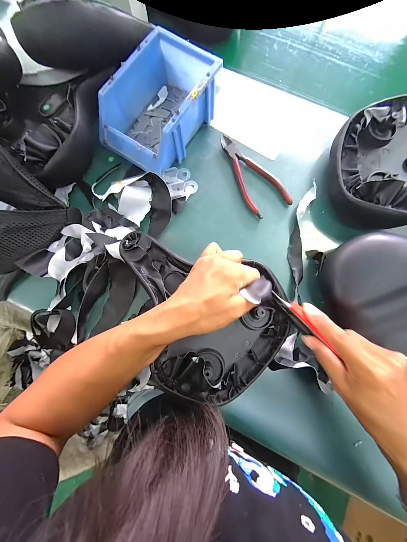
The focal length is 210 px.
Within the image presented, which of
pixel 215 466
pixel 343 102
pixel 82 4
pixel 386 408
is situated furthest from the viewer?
pixel 343 102

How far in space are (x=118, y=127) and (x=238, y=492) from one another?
0.471 metres

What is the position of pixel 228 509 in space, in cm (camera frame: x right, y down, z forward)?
(1.8, 16.9, 14.9)

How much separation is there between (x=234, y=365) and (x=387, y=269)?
0.216 m

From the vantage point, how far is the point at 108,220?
0.331 meters

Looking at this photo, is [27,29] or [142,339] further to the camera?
[27,29]

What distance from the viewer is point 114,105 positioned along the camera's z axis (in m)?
0.319

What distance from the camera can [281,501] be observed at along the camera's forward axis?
155 mm

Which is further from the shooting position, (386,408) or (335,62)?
(335,62)

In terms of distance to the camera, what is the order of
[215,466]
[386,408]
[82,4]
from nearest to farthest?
[215,466], [386,408], [82,4]

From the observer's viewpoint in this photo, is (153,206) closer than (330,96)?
Yes

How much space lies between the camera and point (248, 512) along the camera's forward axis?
0.149 metres

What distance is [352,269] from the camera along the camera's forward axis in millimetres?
268

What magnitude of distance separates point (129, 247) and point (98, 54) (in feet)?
1.031

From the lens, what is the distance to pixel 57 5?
26.2 centimetres

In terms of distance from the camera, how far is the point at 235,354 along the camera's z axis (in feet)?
0.885

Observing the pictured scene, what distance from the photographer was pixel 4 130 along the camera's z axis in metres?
0.321

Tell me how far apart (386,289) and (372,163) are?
19.4 cm

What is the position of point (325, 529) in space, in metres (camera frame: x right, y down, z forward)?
(0.085, 0.181, 0.147)

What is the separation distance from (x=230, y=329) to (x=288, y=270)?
0.133 meters

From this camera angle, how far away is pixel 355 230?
1.053ft

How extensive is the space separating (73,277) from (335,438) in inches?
17.42

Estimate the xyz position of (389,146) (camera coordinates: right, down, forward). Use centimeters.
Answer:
(27.5, -18.4, 31.1)
